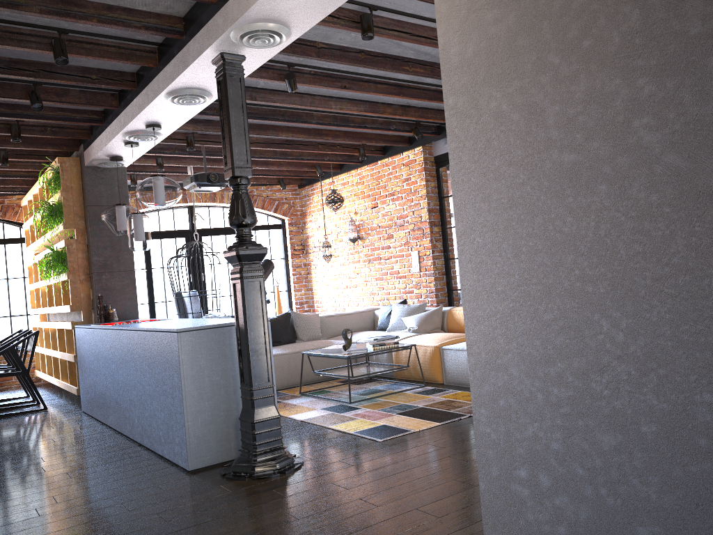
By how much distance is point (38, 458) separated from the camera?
4.27 meters

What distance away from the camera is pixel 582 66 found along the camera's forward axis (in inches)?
62.4

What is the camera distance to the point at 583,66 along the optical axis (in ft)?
5.19

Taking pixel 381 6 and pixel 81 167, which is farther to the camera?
pixel 81 167

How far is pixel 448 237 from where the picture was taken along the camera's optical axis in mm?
7443

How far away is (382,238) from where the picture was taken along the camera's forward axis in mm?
8161

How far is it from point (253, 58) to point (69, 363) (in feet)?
14.2

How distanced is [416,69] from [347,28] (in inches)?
44.1

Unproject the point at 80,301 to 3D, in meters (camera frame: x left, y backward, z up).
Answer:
(2.77, -6.20, -0.31)

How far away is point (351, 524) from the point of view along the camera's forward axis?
2611 millimetres

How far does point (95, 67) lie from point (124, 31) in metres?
0.69

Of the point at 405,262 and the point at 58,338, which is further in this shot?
the point at 405,262

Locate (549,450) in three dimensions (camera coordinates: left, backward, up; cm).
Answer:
(-54, -175, -51)

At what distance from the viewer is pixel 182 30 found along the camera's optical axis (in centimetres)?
377

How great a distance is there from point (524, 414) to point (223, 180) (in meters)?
5.40

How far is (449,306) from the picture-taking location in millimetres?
7482

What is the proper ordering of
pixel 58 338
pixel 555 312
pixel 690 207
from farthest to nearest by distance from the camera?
1. pixel 58 338
2. pixel 555 312
3. pixel 690 207

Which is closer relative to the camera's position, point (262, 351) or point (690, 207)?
point (690, 207)

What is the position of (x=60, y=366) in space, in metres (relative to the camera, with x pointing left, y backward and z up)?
(3.30, -6.88, -1.05)

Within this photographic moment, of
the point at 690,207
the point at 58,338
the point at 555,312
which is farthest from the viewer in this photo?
the point at 58,338

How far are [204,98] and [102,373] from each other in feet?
8.15

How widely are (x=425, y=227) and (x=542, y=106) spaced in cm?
579

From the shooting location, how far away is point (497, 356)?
1881mm
